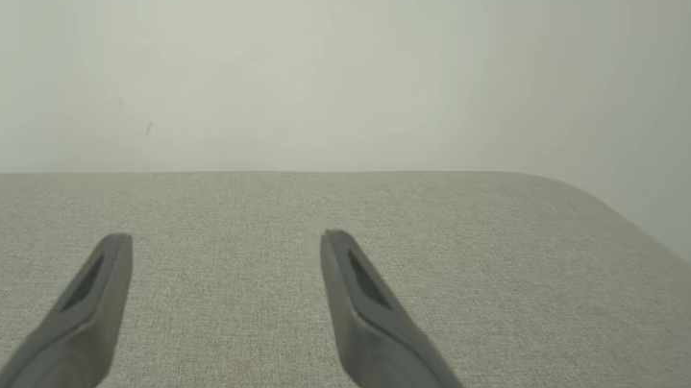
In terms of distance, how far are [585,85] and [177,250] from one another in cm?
58.9

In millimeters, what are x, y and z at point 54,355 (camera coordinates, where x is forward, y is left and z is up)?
(67, 47, -26)

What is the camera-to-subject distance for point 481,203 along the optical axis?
1.492 feet

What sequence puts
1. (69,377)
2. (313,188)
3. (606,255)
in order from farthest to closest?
(313,188), (606,255), (69,377)

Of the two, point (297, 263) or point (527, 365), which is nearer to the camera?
point (527, 365)

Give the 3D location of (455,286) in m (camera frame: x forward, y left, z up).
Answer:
(0.323, -0.070, -0.061)

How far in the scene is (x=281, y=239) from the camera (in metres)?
0.349

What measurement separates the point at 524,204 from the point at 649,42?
14.07 inches

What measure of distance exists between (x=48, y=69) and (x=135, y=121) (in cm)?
12.6

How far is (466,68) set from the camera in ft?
2.141

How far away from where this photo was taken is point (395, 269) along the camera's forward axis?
332 millimetres

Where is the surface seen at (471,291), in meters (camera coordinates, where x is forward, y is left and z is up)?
(0.322, -0.080, -0.064)

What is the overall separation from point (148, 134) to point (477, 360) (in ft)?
1.681

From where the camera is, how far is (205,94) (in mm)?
606

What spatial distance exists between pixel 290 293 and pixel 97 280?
21.3 centimetres

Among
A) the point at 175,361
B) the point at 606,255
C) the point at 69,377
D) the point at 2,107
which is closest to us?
the point at 69,377

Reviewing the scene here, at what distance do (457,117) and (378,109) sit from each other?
0.352ft

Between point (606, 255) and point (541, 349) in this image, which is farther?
point (606, 255)

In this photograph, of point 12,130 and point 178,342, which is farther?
point 12,130

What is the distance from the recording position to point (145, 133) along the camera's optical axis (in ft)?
2.000

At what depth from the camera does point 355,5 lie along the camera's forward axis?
1.960 ft

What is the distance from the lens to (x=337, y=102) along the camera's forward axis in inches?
25.20

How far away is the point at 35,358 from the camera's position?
0.213ft
